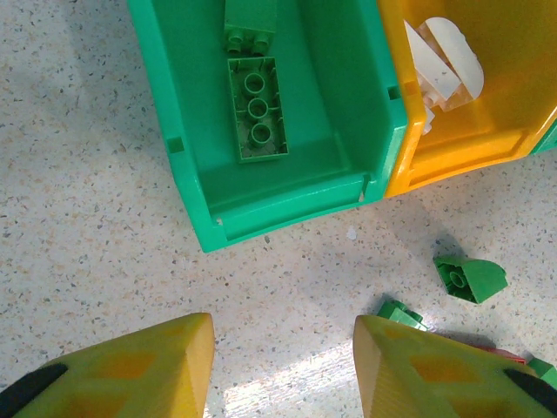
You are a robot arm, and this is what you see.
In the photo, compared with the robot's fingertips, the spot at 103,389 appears lower.
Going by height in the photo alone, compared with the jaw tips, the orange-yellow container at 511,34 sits higher.
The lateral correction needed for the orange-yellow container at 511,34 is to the right.
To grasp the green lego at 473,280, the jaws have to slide right.
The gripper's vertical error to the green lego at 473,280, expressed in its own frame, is 7.9 cm down.
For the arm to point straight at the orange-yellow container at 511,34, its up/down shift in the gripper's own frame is 7.5 cm up.
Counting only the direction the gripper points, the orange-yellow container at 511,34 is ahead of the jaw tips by 19.0 cm.
